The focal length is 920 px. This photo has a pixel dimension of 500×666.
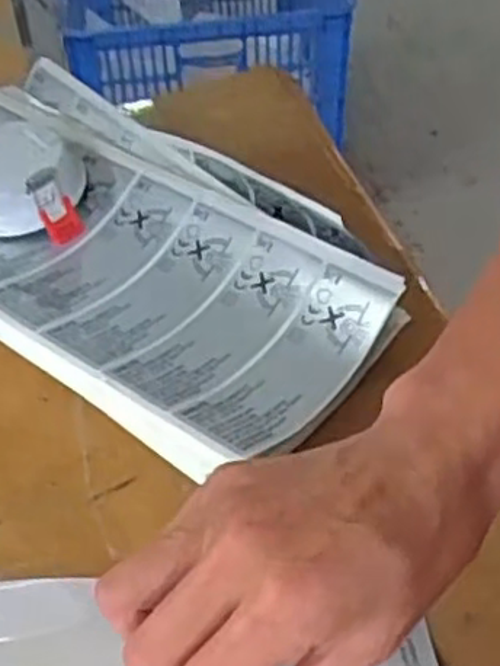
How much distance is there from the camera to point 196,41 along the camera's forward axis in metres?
1.61

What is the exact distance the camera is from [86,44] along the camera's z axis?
5.152 ft

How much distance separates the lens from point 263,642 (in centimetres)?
24.3

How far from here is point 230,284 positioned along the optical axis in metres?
0.47

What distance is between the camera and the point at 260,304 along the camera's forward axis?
453 millimetres

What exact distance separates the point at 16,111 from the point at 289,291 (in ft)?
0.76

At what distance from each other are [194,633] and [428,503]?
80mm

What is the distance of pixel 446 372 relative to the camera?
0.30 metres

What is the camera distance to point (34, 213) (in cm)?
49.6

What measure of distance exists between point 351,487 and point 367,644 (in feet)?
0.16

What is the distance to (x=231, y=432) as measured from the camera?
1.282 feet

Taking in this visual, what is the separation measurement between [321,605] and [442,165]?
74.17 inches

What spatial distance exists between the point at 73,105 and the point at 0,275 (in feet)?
0.50

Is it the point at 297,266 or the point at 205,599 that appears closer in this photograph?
the point at 205,599

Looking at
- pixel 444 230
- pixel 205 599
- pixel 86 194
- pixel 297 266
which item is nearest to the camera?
pixel 205 599

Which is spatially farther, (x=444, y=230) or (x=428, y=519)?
(x=444, y=230)

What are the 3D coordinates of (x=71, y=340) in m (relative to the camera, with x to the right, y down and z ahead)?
(-0.084, 0.005, 0.435)

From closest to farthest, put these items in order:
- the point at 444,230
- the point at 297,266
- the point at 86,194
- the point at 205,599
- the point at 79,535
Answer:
the point at 205,599, the point at 79,535, the point at 297,266, the point at 86,194, the point at 444,230

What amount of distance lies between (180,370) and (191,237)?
0.09 meters

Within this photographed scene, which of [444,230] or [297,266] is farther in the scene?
[444,230]

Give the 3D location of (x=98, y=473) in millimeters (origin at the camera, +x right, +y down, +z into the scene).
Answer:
(-70, 65, 415)

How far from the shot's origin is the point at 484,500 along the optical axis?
0.29 meters

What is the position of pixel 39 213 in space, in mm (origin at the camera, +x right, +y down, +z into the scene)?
(-111, -62, 497)
